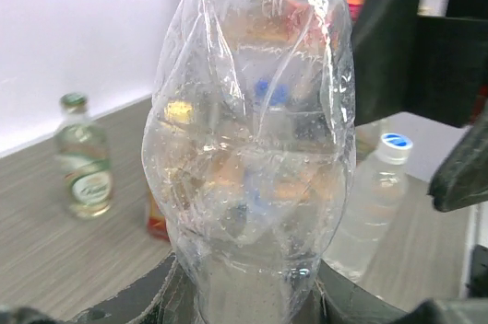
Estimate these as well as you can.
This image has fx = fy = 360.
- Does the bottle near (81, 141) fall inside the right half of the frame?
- no
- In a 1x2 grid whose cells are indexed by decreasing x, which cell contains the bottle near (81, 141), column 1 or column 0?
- column 1
